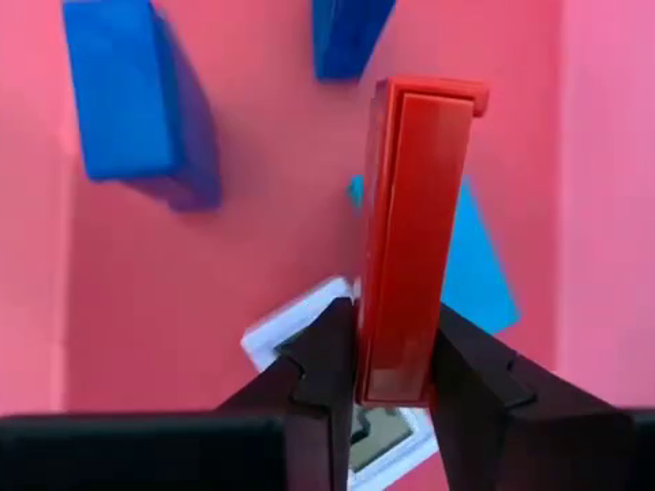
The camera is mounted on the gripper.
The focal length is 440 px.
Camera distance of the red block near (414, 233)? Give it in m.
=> about 0.076 m
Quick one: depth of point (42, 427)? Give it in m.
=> about 0.036 m
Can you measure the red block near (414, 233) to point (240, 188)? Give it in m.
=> about 0.085 m
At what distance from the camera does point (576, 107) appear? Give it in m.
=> about 0.158 m
